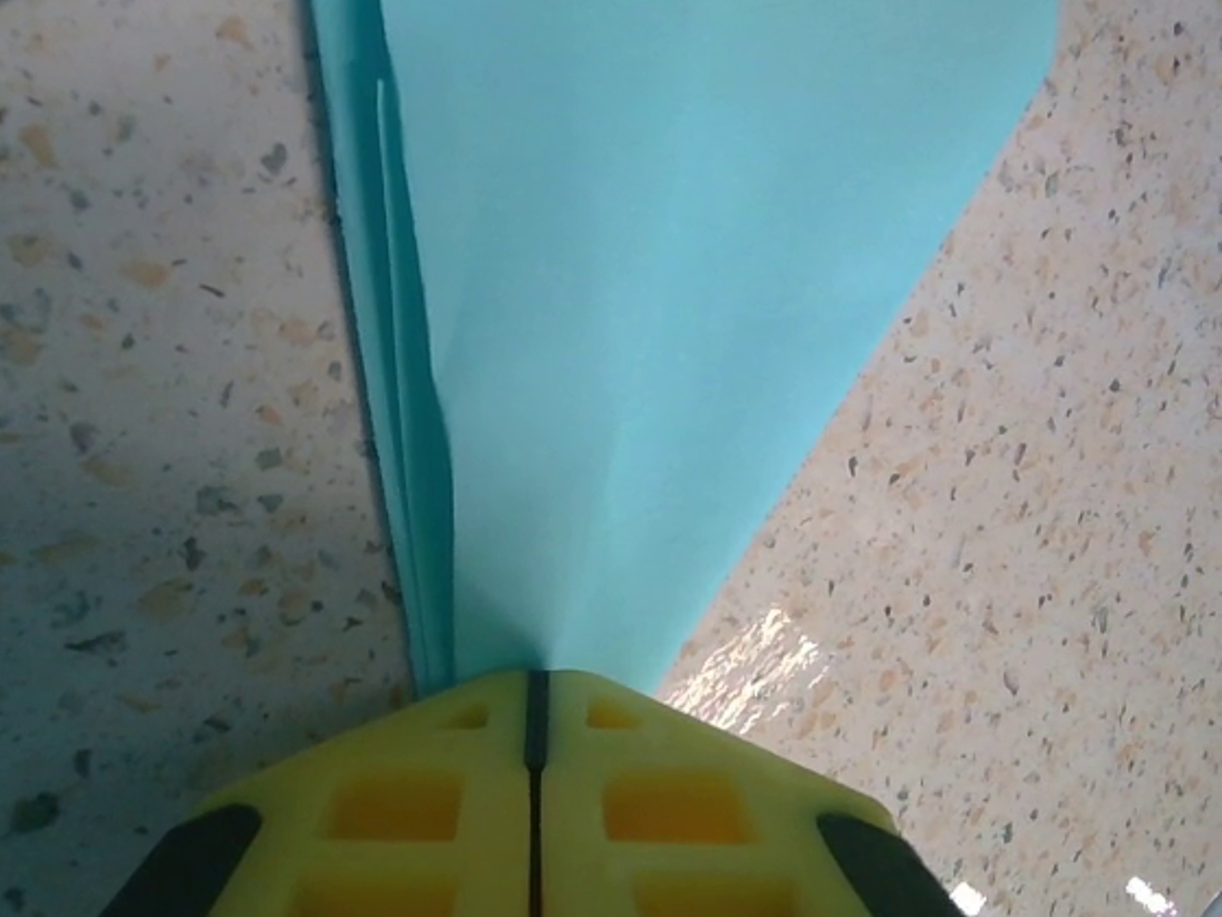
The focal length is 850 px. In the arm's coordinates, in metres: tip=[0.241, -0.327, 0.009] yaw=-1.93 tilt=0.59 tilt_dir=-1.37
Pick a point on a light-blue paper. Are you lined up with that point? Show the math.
Light-blue paper: pixel (662, 134)
Going straight down, the gripper lands at: (526, 710)
Error right in the image ≈ 0.013 m
Error up in the image ≈ 0.062 m
Image right, in the arm's axes = (cos(yaw), sin(yaw)) = (cos(-1.93), sin(-1.93)) = (-0.352, -0.936)
Image up, in the arm's axes = (-sin(yaw), cos(yaw)) = (0.936, -0.352)
Move = error right × image right + error up × image up = 0.013 × (-0.352, -0.936) + 0.062 × (0.936, -0.352) = (0.053, -0.034) m
Goal = tip + move = (0.241, -0.327) + (0.053, -0.034) = (0.294, -0.361) m
Distance to move = √(0.053² + (-0.034)²) = 0.063 m
Lined up (within 0.02 m)? 0.063 ≥ 0.02, so no
